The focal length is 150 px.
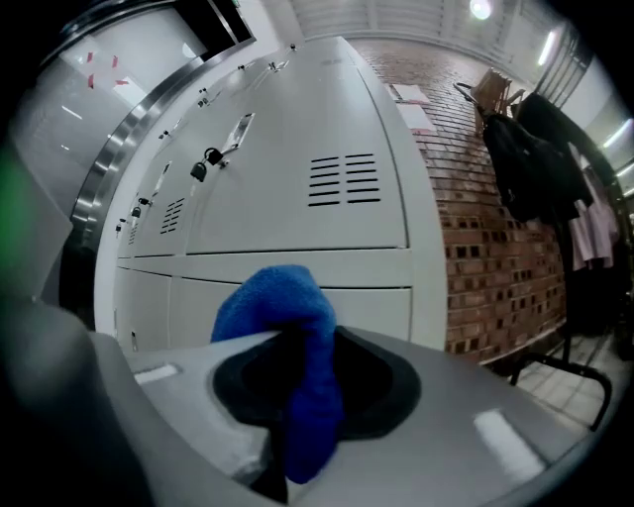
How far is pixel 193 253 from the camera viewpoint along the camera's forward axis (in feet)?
0.54

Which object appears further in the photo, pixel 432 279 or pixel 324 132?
pixel 324 132

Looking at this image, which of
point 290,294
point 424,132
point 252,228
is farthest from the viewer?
point 424,132

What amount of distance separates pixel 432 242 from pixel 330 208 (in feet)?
0.30

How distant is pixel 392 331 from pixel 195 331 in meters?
0.21

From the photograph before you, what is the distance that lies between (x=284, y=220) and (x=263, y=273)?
2.48 inches

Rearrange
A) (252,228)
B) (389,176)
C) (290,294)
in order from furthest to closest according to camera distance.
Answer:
(252,228) > (389,176) > (290,294)

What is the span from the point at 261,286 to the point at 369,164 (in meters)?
0.15

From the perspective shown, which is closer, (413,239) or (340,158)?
(413,239)

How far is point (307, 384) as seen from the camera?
9.4 cm

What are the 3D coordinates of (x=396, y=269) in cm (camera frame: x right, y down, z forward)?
(6.1, 1.4, 10.8)

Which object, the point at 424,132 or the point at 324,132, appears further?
the point at 424,132

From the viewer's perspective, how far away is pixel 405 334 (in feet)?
0.31

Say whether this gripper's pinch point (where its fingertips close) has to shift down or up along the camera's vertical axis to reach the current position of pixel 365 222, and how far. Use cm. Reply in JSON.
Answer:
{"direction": "up", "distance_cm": 7.8}

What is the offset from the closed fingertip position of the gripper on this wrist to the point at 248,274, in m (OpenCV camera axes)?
(-0.061, -0.030, 0.030)

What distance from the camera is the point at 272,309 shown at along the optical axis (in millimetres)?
91

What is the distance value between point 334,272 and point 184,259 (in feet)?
0.67

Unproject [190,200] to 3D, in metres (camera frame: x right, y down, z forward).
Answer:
(-0.210, -0.084, 0.196)

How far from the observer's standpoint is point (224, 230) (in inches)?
6.24

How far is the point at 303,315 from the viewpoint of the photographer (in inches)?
3.71

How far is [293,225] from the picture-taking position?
0.451 ft

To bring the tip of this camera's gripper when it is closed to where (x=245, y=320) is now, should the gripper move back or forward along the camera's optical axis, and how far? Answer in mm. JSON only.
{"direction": "back", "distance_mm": 20}

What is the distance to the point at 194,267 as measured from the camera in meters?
0.16

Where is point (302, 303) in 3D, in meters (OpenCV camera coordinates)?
(-0.010, 0.034, 0.095)

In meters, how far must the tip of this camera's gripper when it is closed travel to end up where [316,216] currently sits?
0.09

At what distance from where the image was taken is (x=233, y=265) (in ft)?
0.47

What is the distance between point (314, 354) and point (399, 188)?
0.510 ft
